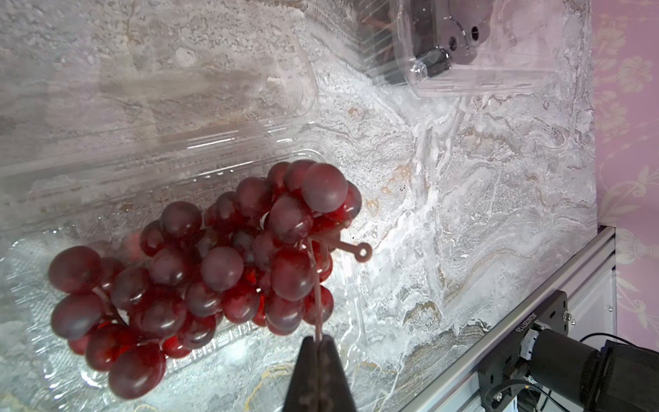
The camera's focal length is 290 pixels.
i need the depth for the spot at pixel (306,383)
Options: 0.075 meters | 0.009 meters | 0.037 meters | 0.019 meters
0.075 meters

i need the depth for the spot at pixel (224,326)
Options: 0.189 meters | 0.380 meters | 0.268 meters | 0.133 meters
0.189 meters

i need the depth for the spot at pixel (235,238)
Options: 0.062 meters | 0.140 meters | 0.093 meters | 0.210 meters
0.140 meters

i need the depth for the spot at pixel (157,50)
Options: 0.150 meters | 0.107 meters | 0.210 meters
0.150 meters

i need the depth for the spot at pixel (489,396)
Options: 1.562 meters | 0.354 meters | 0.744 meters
0.354 meters

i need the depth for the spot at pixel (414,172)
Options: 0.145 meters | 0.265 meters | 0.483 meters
0.265 meters

